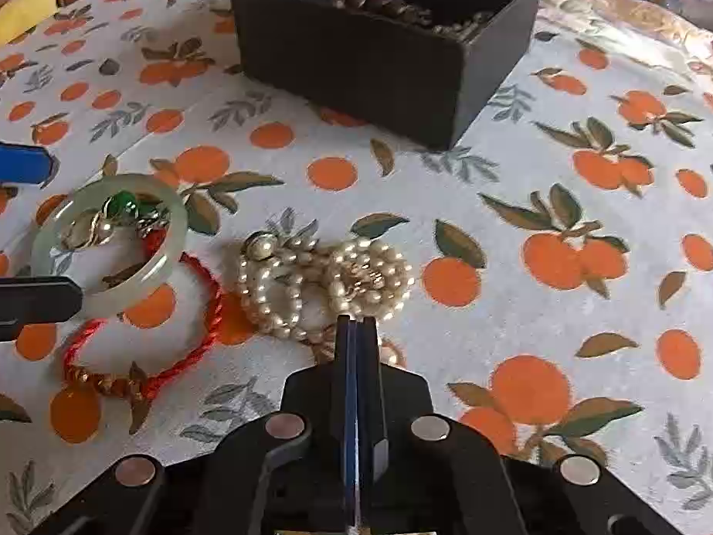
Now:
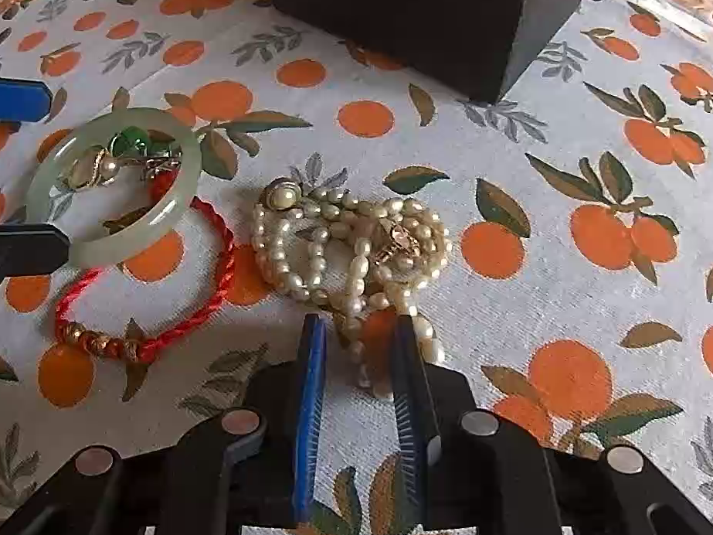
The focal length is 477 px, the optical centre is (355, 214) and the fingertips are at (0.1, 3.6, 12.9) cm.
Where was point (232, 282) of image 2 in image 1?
[221, 325]
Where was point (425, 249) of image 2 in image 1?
[390, 285]
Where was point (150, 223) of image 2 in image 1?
[145, 276]
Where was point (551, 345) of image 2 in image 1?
[511, 360]
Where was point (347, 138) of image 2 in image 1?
[316, 191]
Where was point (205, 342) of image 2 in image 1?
[200, 379]
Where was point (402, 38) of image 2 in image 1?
[360, 97]
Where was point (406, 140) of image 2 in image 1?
[369, 190]
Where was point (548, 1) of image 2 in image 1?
[492, 51]
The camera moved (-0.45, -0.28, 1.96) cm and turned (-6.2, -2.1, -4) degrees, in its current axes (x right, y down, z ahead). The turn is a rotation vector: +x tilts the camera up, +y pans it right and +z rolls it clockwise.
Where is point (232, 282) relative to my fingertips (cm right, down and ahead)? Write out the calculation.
In image 1: (221, 325)
Lens distortion: too large to triangulate
Depth ≈ 14.1 cm
Right of the camera = (x - centre x) · depth / focal length = (232 - 355) · 14.1 / 477 = -3.6 cm
Down from the camera = (y - centre y) · depth / focal length = (282 - 214) · 14.1 / 477 = 2.0 cm
Offset = (right, down, depth) - fingertips = (-3.6, 2.0, 14.1) - (0.1, 3.6, 12.9) = (-3.7, -1.6, 1.2) cm
Between the fingers? no
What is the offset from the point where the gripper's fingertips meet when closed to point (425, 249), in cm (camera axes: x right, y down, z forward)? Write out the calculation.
In image 1: (390, 285)
Lens distortion: small
With the camera's turn undone = (390, 285) rotated by (6.2, 2.1, 4) degrees = (404, 236)
Disparity in x = 404 - 425 = -21 px
Pixels from centre = 404 - 355 = 49 px
Depth = (focal length · move right - pixels from centre · move ahead) / disparity = (477 · (-0.45) - 49 · 1.96) / (-21) = (-214.65 - 96.04) / (-21) = -310.69 / (-21) = 14.8 cm
Right of the camera = (x - centre x) · depth / focal length = (425 - 355) · 14.8 / 477 = 2.2 cm
Down from the camera = (y - centre y) · depth / focal length = (249 - 214) · 14.8 / 477 = 1.1 cm
Offset = (right, down, depth) - fingertips = (2.2, 1.1, 14.8) - (0.1, 3.6, 12.9) = (2.1, -2.5, 1.9) cm
Between the fingers? no
